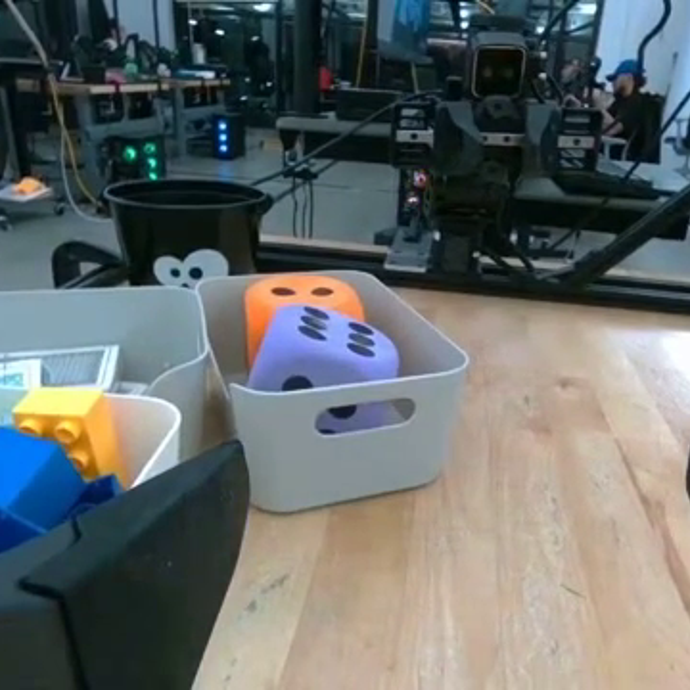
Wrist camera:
Operator: What's the left-right and up-down distance between where the gripper is pointing and the blue block @ (x=16, y=476)?
Options: 16.2 centimeters to the right and 7.1 centimeters down | 16.2 centimeters to the left and 7.1 centimeters down | 16.2 centimeters to the right and 7.1 centimeters up | 16.2 centimeters to the left and 7.1 centimeters up
Robot: 16.2 centimeters to the left and 7.1 centimeters down
Operator: The gripper needs to line up with the orange die @ (x=319, y=290); what side-to-side move does that take?
Options: 7.6 centimeters to the left | 7.6 centimeters to the right
Robot: 7.6 centimeters to the left
Operator: Work out how far the gripper fingertips are from the white bin @ (x=315, y=470).
Options: 15.0 centimeters | 24.9 centimeters
Robot: 24.9 centimeters
Operator: Forward distance along the gripper's axis, fingertips to the orange die @ (x=319, y=290)?
Options: 58.5 centimeters | 34.4 centimeters | 20.2 centimeters
Robot: 34.4 centimeters
Operator: Along the approach direction, how far must the gripper still advance to reach the blue block @ (x=16, y=476)?
Options: 15.8 centimeters | 32.4 centimeters | 11.0 centimeters | 22.6 centimeters
Robot: 11.0 centimeters
